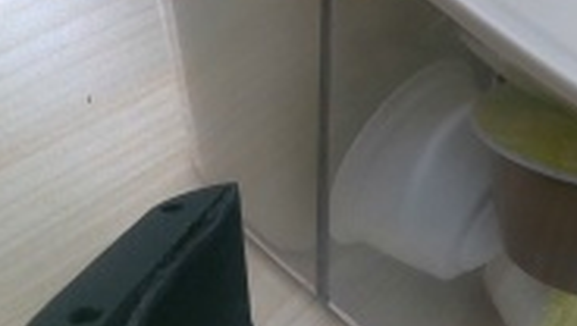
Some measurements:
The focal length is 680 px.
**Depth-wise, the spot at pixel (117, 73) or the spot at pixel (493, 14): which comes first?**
the spot at pixel (493, 14)

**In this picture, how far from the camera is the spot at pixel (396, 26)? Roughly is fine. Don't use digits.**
thirteen centimetres

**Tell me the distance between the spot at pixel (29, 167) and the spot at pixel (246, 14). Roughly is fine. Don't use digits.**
twelve centimetres

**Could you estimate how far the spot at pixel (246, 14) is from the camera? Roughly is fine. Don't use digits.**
fourteen centimetres

